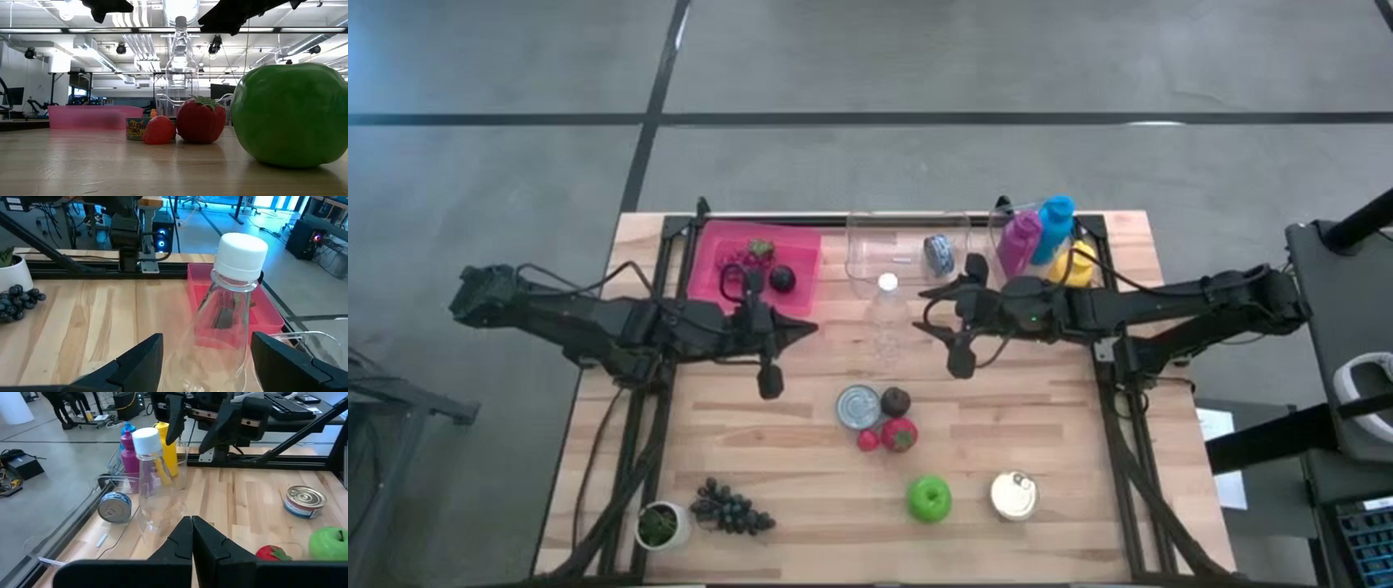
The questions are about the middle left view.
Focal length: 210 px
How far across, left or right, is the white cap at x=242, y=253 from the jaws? Right: 1.7 centimeters.
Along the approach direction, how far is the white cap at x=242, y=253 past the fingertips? Approximately 2.2 centimeters.
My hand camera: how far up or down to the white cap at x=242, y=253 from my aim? Up: 4.4 centimeters.
